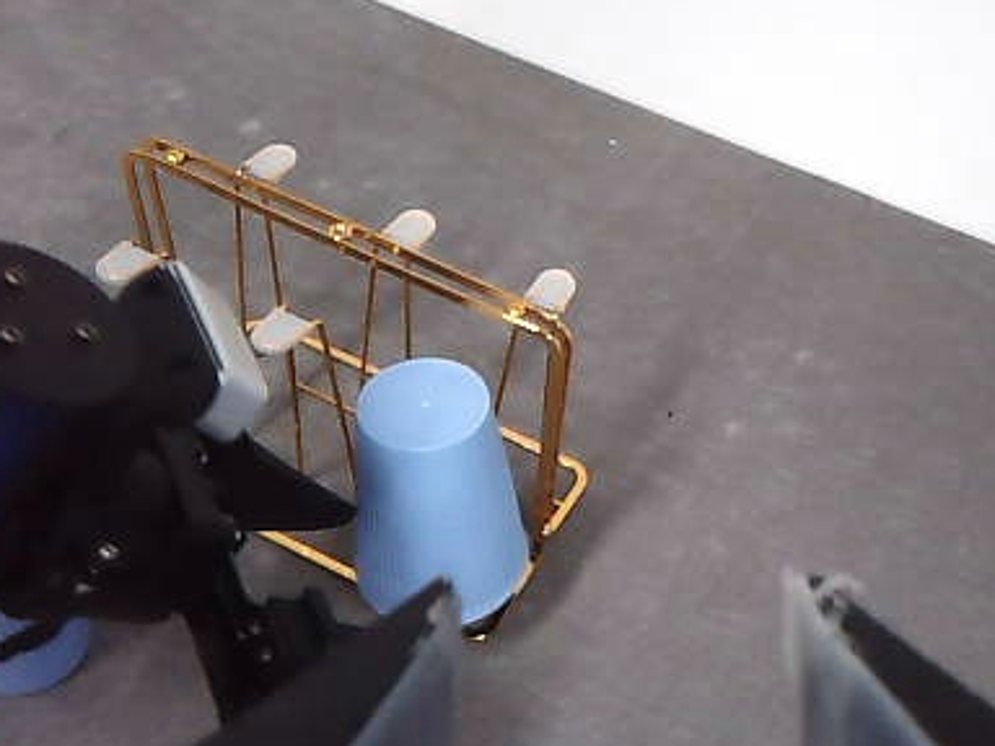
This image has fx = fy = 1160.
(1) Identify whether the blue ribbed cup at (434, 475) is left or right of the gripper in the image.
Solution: Relative to the gripper, the blue ribbed cup at (434, 475) is on the left.
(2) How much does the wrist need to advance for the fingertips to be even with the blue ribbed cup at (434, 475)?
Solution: Measured along the approach axis, the fingertips are short of the blue ribbed cup at (434, 475) by 0.319 metres.
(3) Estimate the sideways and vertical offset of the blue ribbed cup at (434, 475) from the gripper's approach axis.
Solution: The in-plane displacement from the gripper axis to the blue ribbed cup at (434, 475) amounts to 0.087 metres left and 0.137 metres down.
